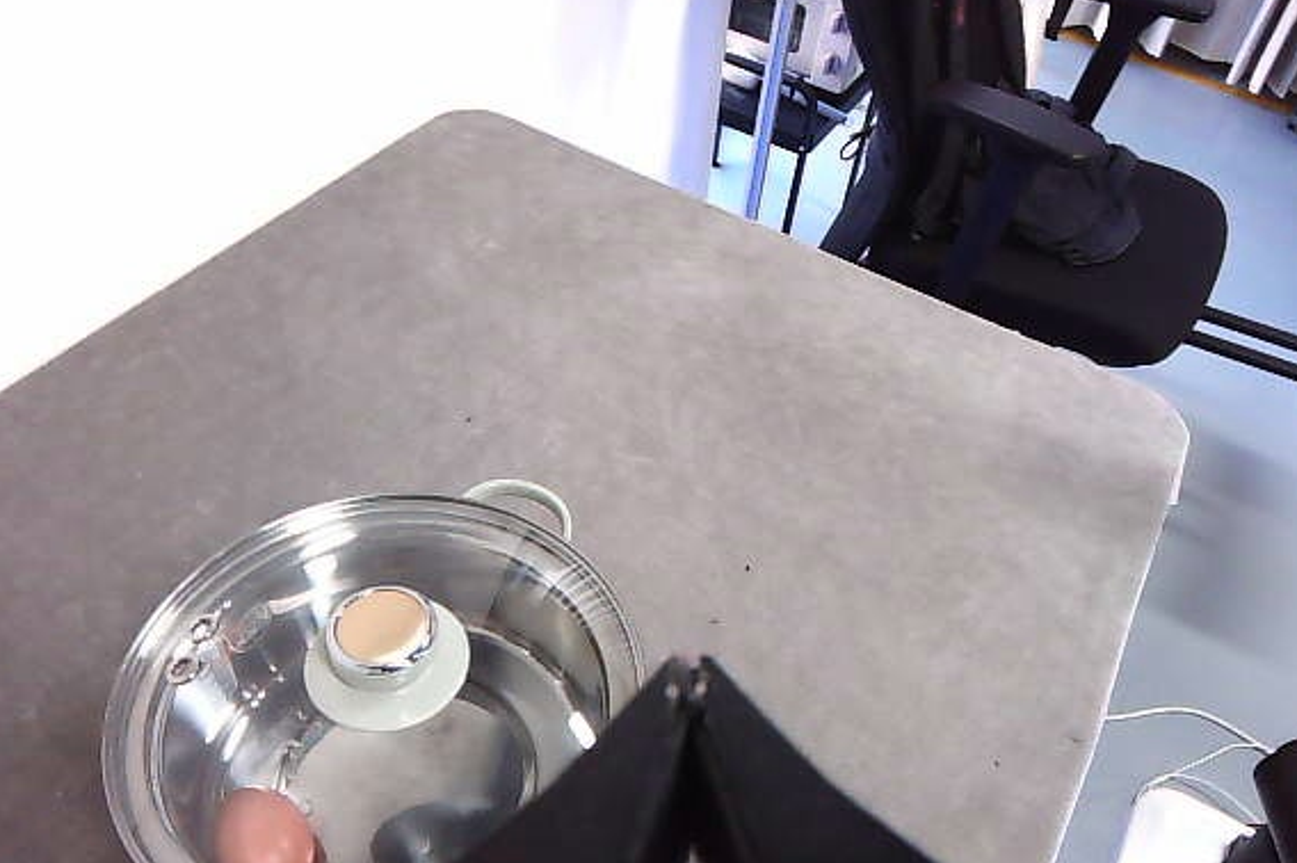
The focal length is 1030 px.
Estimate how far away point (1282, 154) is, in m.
2.804
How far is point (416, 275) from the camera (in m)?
0.893
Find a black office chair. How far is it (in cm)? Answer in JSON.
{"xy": [1177, 240], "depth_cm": 163.6}
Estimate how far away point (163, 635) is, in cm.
48.6
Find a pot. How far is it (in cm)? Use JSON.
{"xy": [375, 697], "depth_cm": 44.6}
